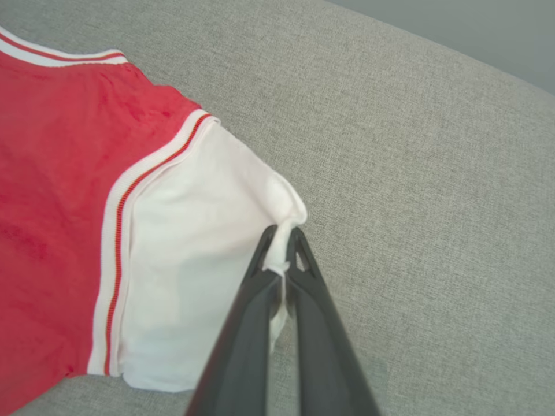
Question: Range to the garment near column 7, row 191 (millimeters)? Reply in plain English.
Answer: It's 156 mm away.

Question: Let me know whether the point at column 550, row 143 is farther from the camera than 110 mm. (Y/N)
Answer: Y

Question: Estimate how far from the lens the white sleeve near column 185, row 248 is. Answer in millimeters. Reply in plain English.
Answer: Maybe 156 mm.

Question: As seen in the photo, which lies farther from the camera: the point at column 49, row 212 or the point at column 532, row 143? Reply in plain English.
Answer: The point at column 532, row 143, I'd say.

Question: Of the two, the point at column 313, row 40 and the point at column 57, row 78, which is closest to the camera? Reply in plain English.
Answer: The point at column 57, row 78 is closer to the camera.

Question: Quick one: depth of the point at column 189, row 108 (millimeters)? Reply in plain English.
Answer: It's roughly 177 mm from the lens.

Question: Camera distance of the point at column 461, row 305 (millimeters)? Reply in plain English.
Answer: About 187 mm from the camera.

